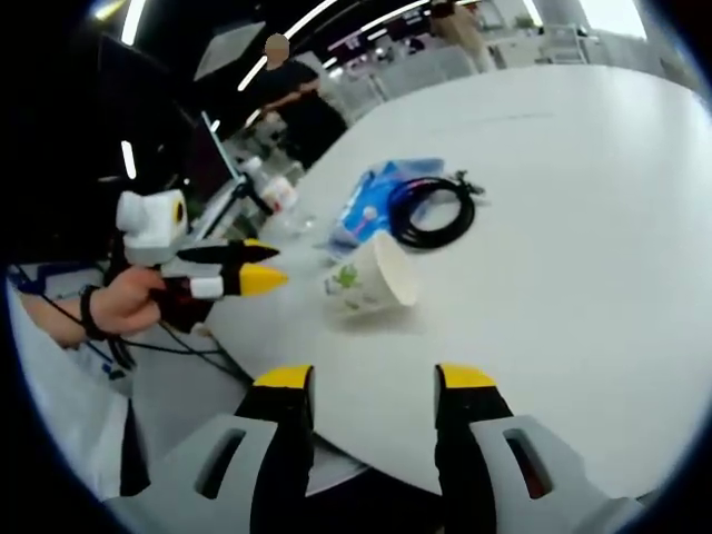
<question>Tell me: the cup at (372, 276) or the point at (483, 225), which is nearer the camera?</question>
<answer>The cup at (372, 276), I think.</answer>
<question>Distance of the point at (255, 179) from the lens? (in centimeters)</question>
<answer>Looks like 37.4 cm.</answer>
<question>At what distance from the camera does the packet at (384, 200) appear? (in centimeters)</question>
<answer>31.0 cm or so.</answer>
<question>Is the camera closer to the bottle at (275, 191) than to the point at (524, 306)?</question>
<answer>Nope</answer>
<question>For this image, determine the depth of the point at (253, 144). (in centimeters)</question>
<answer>Somewhere near 382.3 cm.</answer>
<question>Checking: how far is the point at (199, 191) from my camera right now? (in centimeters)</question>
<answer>69.6 cm, roughly.</answer>
